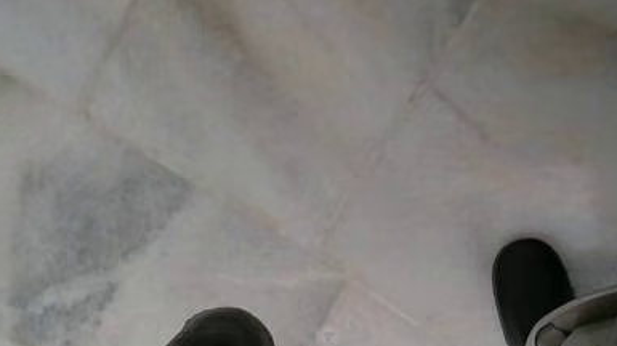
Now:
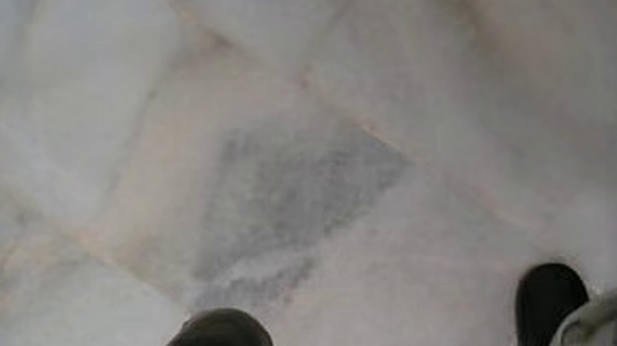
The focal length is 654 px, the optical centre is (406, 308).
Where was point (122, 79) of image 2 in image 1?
out of view
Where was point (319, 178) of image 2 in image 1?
[112, 206]
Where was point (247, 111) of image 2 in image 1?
[39, 145]
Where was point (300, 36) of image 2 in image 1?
[80, 68]
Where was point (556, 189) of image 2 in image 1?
[331, 204]
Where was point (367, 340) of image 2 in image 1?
out of view
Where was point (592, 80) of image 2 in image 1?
[355, 95]
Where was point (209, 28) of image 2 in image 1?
out of view
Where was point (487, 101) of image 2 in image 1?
[259, 122]
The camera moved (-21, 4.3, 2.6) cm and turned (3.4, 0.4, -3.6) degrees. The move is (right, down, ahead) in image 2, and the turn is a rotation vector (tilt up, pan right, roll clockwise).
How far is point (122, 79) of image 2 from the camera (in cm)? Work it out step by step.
In image 1: out of view, so can't triangulate
Depth by eye ≈ 64.8 cm
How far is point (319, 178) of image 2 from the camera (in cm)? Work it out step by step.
In image 1: (112, 206)
Lens distortion: small
With the camera's turn undone = (112, 206) rotated by (-3.4, -0.4, 3.6) degrees = (115, 227)
Disparity in x = 115 − 319 = -204 px
Pixels from centre = 115 − 406 = -291 px
Depth = (focal length × move right − pixels from centre × move ahead) ÷ disparity = (654 × (-21) − (-291) × 2.6) ÷ (-204) = (-13734 − (-756.6)) ÷ (-204) = -12977.4 ÷ (-204) = 63.6 cm
